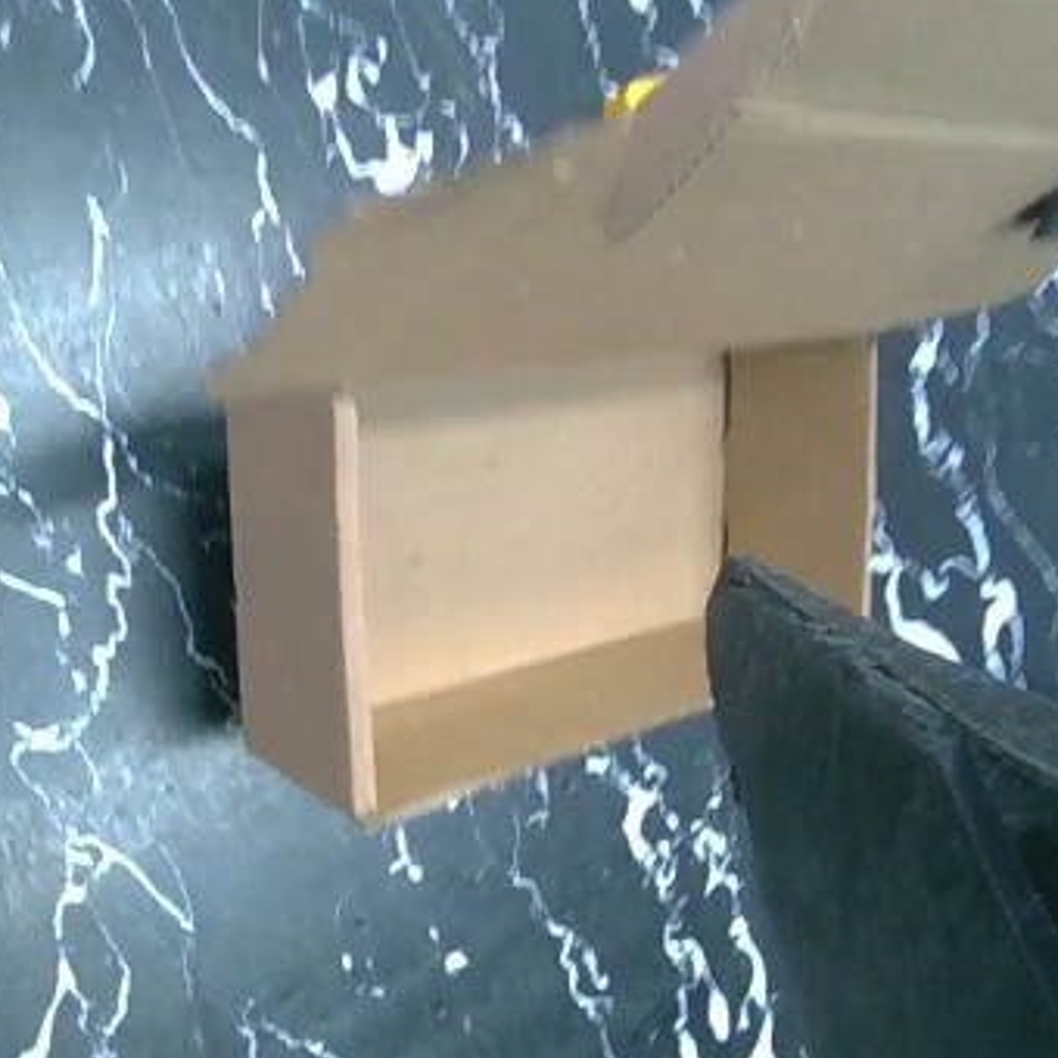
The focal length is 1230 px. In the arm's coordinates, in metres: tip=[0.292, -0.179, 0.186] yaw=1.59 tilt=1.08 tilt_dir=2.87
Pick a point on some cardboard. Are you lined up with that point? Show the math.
Cardboard: pixel (499, 605)
Where the gripper would land, going straight down: (22, 587)
Gap right in the picture ≈ 0.126 m
Gap up in the picture ≈ -0.003 m
Picture right, in the arm's axes = (cos(yaw), sin(yaw)) = (cos(1.59), sin(1.59)) = (-0.019, 1.000)
Picture up, in the arm's axes = (-sin(yaw), cos(yaw)) = (-1.000, -0.019)
Move = gap right × picture right + gap up × picture up = 0.126 × (-0.019, 1.000) + (-0.003) × (-1.000, -0.019) = (0.001, 0.126) m
Goal = tip + move = (0.292, -0.179) + (0.001, 0.126) = (0.293, -0.053) m
Distance to move = √(0.001² + 0.126²) = 0.126 m
Lined up (within 0.02 m)? 0.126 ≥ 0.02, so no
